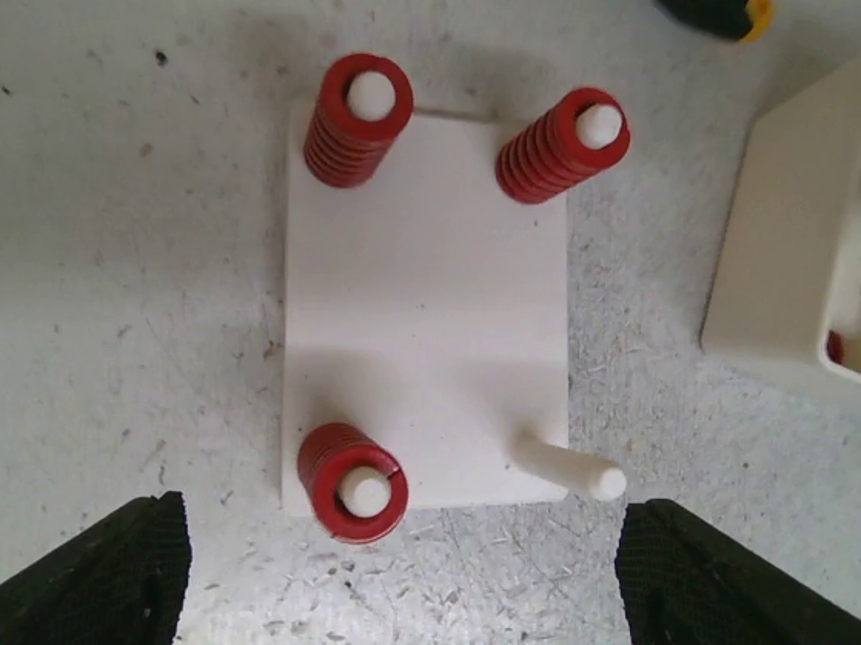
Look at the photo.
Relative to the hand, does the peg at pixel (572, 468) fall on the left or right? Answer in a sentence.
To grasp the peg at pixel (572, 468), the jaws have to slide right.

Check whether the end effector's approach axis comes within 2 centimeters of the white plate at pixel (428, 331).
no

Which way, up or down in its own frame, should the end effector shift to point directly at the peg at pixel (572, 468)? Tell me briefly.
Go down.

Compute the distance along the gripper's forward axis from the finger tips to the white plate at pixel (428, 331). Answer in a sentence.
The white plate at pixel (428, 331) lies ahead of the gripper tips, along the gripper axis, by 14.6 centimeters.

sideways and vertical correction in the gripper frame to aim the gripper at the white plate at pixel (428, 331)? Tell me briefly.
Go 0.6 centimeters to the right and 3.6 centimeters down.

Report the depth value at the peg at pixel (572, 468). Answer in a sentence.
The peg at pixel (572, 468) lies at roughly 20.7 centimeters from the camera.

